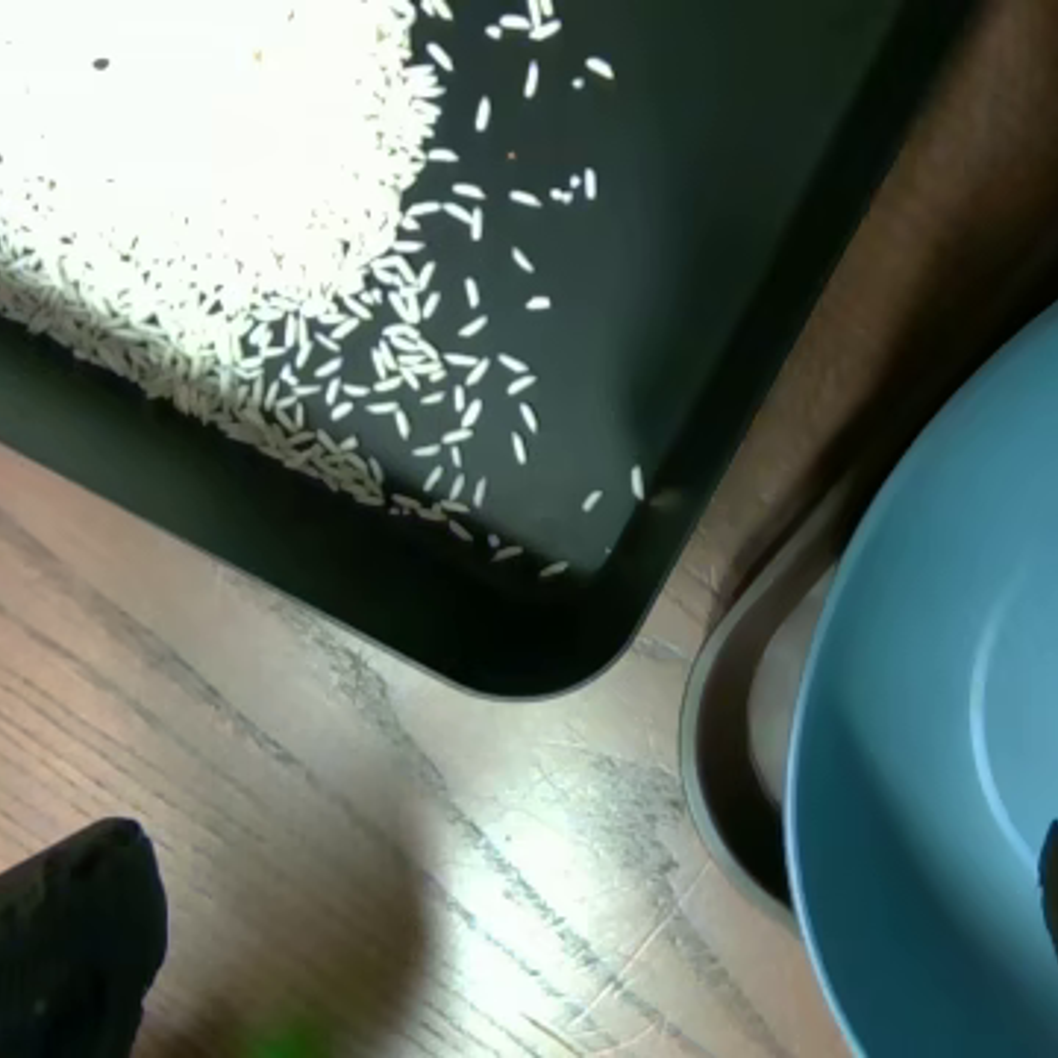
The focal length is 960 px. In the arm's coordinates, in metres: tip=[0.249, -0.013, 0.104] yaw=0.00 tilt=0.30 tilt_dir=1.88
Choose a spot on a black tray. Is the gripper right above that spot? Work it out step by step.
Black tray: pixel (742, 130)
Where the gripper would land: (630, 642)
Error right in the picture ≈ 0.018 m
Error up in the picture ≈ 0.094 m
Picture right, in the arm's axes = (cos(yaw), sin(yaw)) = (cos(0.00), sin(0.00)) = (1.000, 0.000)
Picture up, in the arm's axes = (-sin(yaw), cos(yaw)) = (0.000, 1.000)
Move = error right × picture right + error up × picture up = 0.018 × (1.000, 0.000) + 0.094 × (0.000, 1.000) = (0.018, 0.094) m
New position = tip + move = (0.249, -0.013) + (0.018, 0.094) = (0.267, 0.081) m
Length of the move = √(0.018² + 0.094²) = 0.096 m
Lined up (within 0.02 m)? 0.096 ≥ 0.02, so no
